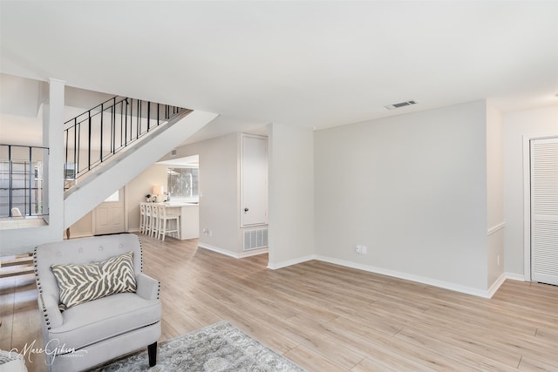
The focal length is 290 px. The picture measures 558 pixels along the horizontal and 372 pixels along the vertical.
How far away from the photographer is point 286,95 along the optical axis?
3.43 m

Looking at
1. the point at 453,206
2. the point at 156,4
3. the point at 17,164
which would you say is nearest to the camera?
the point at 156,4

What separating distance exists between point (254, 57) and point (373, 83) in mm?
1345

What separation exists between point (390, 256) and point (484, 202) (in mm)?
1502

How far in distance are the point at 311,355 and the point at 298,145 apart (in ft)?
12.0

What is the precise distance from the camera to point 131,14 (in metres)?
1.81

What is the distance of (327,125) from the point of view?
16.7ft

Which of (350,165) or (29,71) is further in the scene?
(350,165)

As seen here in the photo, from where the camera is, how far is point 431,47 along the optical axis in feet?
7.38

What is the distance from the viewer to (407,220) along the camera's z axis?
13.9ft

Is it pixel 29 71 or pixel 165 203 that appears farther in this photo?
pixel 165 203

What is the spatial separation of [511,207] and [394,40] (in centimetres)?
356

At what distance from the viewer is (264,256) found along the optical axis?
568cm

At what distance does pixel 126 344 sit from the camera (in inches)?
81.3

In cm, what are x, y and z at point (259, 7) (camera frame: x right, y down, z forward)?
(-12, -109, 174)

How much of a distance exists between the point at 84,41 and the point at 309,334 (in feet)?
10.2

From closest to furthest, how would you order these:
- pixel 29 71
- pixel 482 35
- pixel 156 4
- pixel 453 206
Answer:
pixel 156 4 < pixel 482 35 < pixel 29 71 < pixel 453 206

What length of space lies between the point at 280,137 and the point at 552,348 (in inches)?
161

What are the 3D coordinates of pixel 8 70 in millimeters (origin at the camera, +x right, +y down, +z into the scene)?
(-2573, -1102, 2709)

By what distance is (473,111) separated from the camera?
3637 mm

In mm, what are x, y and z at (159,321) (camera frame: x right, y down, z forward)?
(-936, 1055, 2225)

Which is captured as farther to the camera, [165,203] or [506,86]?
[165,203]

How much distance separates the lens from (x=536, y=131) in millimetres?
3996
